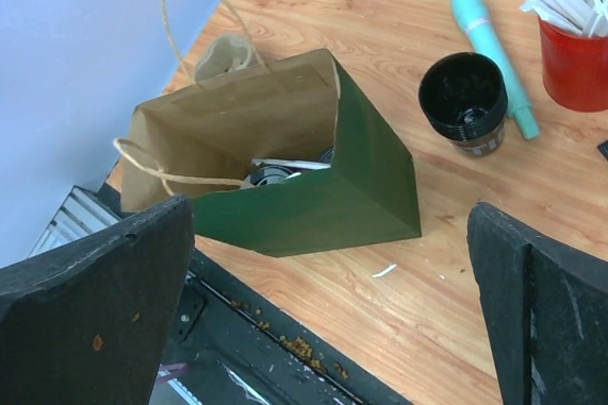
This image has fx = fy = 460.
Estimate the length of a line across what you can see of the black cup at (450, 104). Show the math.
True span ≈ 9.0 cm
Endpoints: (420, 104), (507, 104)
Span in the image = 507 − 420 = 87 px
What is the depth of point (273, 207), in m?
0.415
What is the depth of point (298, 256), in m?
0.623
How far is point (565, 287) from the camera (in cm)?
8.0
